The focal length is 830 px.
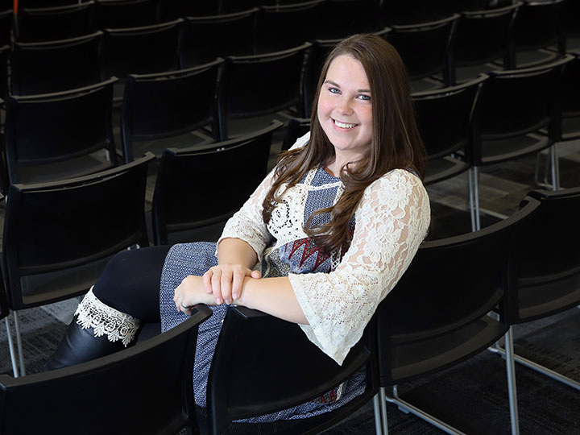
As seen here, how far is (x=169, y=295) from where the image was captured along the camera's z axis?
2.33 m

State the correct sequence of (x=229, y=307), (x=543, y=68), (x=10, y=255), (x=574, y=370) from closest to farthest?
(x=229, y=307) → (x=10, y=255) → (x=574, y=370) → (x=543, y=68)

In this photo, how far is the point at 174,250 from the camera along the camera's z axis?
2.46m

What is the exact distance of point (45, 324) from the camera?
11.7 ft

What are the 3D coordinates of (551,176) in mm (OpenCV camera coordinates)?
(1616, -252, 5176)

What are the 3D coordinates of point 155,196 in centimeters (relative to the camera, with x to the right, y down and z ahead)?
(-52, -8, 317)

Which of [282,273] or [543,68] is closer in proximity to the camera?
[282,273]

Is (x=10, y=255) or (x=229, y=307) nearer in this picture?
(x=229, y=307)

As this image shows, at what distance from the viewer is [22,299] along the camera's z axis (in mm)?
2866

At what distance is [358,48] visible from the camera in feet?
7.21

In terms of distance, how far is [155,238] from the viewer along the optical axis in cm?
325

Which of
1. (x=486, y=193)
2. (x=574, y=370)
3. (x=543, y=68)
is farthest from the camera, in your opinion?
(x=486, y=193)

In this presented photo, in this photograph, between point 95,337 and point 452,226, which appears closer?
point 95,337

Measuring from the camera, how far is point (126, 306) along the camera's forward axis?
7.78 ft

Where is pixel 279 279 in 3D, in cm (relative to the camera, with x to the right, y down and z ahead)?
(-3, 16, 209)

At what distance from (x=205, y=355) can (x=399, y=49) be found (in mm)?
3293

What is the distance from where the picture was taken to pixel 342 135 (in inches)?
89.4

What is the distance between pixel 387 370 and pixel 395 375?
0.04m

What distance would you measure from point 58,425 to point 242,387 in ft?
1.74

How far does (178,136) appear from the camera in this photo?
4.46m

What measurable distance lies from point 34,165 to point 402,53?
7.72ft

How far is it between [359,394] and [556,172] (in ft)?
8.86

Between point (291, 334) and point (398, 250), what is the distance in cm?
34
